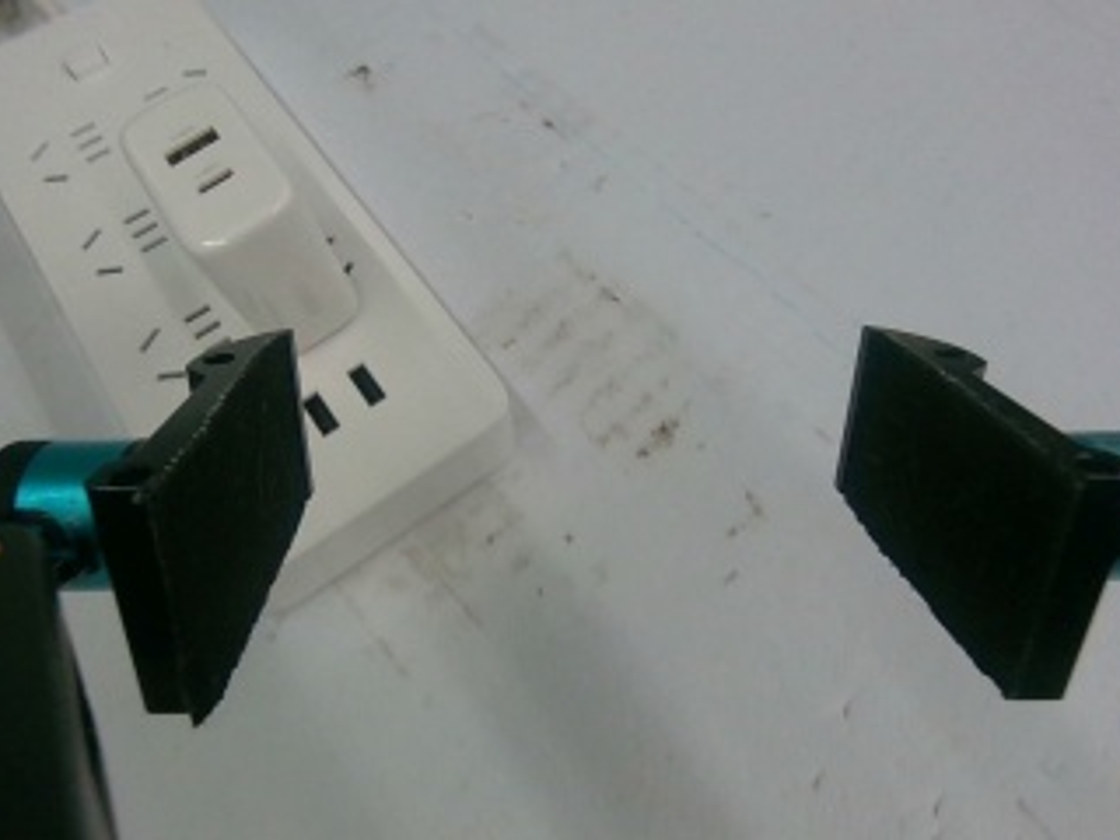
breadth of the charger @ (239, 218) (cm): 2.6
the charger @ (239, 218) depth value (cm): 16.0
